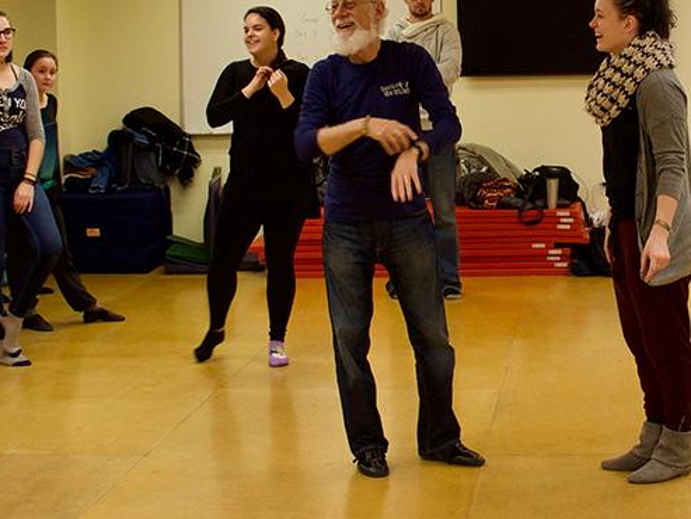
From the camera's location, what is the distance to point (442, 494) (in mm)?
4241

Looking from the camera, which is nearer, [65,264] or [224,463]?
[224,463]

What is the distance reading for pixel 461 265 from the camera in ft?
30.4

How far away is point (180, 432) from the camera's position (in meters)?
5.04

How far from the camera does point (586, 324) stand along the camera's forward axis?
724cm

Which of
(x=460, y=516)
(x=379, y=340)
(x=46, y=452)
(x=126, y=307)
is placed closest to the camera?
(x=460, y=516)

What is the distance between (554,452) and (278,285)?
5.33 feet

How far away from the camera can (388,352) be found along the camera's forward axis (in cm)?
637

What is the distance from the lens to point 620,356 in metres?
6.31

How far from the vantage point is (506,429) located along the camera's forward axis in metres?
5.03

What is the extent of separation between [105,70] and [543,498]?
6958mm

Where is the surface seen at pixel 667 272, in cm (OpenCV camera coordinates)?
(93, 4, 399)

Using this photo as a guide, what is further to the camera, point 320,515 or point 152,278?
point 152,278

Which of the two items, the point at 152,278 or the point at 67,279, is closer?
the point at 67,279

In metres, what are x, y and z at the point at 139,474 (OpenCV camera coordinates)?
(-0.69, 0.71, 4.51)

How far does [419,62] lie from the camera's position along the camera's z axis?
168 inches

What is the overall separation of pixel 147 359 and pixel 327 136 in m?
2.63

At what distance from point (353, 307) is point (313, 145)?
53cm

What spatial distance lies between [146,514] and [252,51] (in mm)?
2139

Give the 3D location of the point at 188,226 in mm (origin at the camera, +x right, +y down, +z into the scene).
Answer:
(-1212, -254, 10356)

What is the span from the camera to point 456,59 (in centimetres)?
724

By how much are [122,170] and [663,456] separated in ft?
20.7

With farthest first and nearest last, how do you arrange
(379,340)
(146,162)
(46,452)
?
1. (146,162)
2. (379,340)
3. (46,452)
